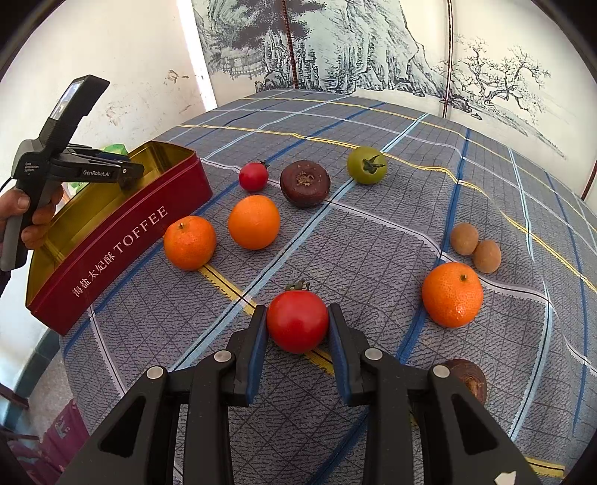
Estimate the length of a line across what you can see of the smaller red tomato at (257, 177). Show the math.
Physical size ≈ 2.8 cm
Opposite edges: (238, 177), (268, 177)
Size in pixels = 268 - 238 = 30 px
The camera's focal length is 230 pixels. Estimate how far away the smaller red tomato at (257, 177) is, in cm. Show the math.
Distance from the camera = focal length * physical size / size in pixels = 230 * 2.8 / 30 = 21.5 cm
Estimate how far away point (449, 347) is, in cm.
10.4
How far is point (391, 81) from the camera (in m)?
0.47
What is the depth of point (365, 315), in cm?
12.3
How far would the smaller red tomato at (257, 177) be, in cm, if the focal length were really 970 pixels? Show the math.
Distance from the camera = focal length * physical size / size in pixels = 970 * 2.8 / 30 = 90.5 cm
